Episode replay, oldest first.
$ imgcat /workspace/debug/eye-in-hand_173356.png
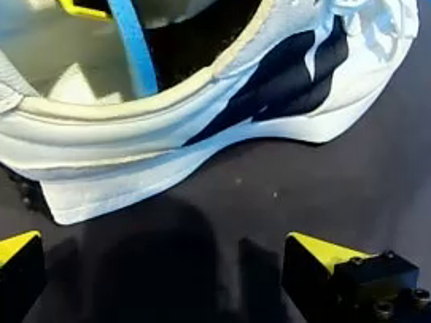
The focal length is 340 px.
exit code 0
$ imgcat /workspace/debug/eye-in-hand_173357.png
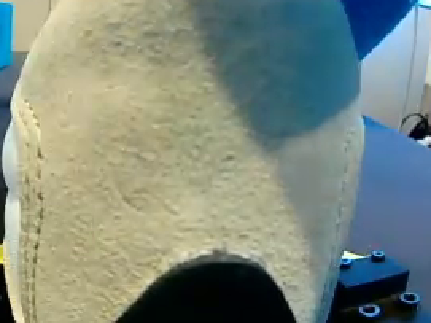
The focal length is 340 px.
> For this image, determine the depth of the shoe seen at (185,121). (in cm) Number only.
4.7
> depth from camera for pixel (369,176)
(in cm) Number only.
28.6
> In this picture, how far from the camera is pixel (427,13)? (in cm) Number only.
225.0
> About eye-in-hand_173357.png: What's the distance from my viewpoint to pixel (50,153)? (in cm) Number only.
4.6
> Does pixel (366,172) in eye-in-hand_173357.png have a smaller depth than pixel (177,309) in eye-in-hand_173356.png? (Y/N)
N
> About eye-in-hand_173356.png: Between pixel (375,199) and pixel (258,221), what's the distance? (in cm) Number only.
8.0
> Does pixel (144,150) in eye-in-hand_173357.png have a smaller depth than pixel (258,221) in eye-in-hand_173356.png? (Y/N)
Y
